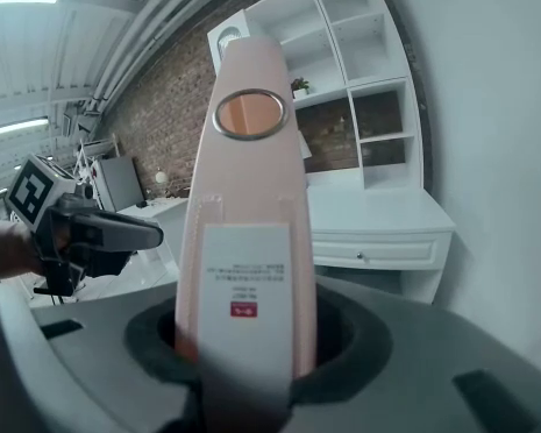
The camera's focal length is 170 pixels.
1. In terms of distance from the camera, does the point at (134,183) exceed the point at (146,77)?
Yep.
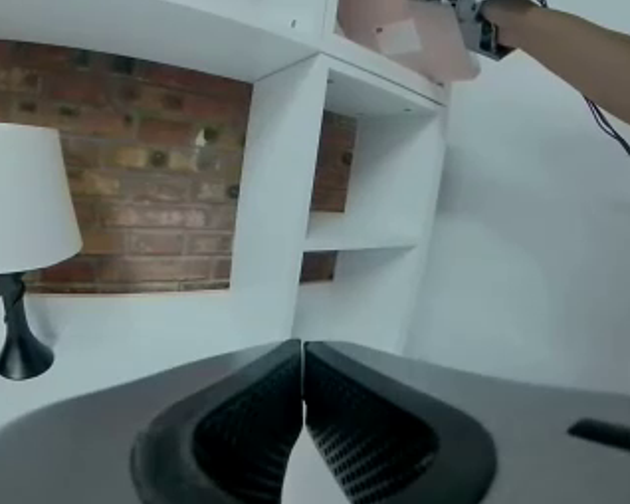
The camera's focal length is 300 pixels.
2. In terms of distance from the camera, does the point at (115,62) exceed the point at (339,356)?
Yep.
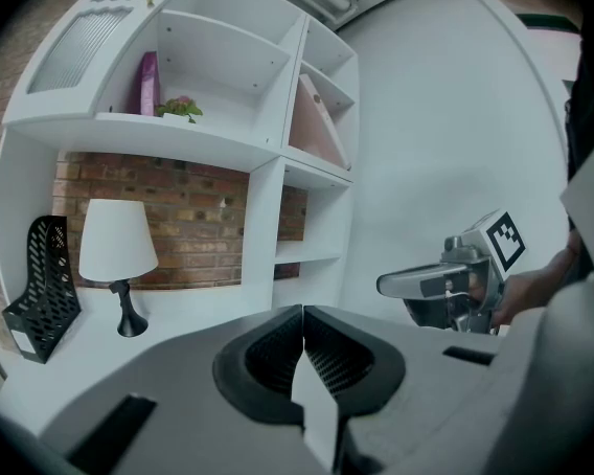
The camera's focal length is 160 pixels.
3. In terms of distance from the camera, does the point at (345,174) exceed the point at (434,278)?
Yep.
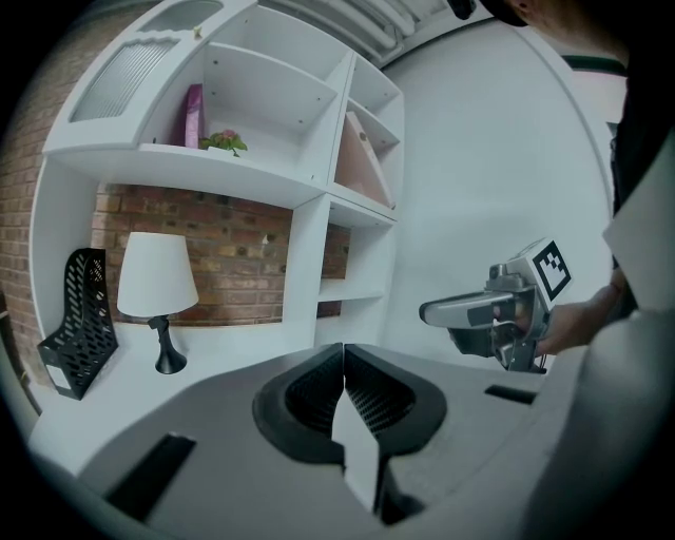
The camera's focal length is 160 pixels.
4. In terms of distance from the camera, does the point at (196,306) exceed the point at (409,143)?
Nope.
